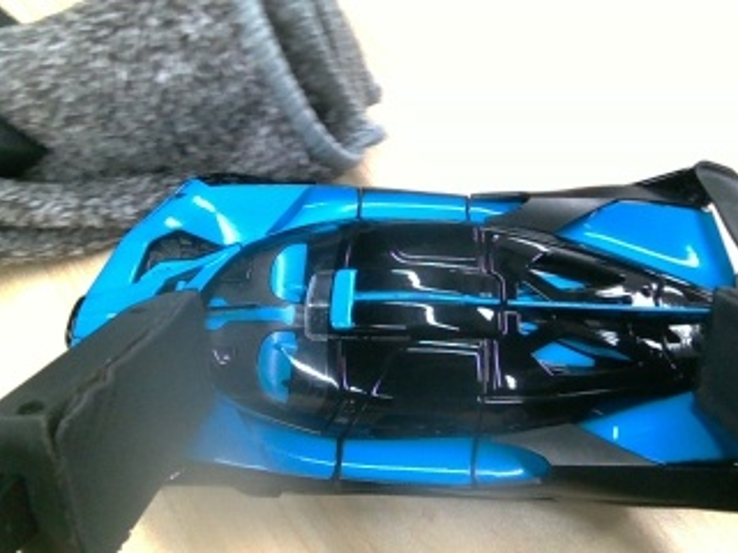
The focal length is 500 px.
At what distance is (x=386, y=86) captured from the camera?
161 mm

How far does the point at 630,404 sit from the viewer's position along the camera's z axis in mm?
88

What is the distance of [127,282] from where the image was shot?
4.14 inches

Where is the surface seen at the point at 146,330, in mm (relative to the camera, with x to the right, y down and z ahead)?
(-31, 8, 72)

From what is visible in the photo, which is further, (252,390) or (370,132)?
(370,132)

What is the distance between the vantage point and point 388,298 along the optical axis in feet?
0.307

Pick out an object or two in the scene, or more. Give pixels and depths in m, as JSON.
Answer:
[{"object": "car", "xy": [413, 312], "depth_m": 0.092}, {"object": "cloth", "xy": [146, 104], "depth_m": 0.118}]

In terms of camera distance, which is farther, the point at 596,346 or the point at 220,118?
the point at 220,118

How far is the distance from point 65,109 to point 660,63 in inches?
6.85

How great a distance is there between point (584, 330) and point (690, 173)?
4.5cm

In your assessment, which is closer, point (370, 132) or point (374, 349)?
point (374, 349)

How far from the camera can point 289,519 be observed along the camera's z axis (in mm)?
109

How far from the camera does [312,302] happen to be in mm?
98

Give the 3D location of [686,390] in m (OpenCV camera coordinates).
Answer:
(0.055, 0.020, 0.083)

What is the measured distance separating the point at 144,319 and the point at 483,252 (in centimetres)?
6.1

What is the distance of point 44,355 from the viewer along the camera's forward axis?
129 millimetres

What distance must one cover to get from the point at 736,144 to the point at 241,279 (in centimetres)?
14.9

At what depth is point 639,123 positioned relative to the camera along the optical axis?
0.149 m
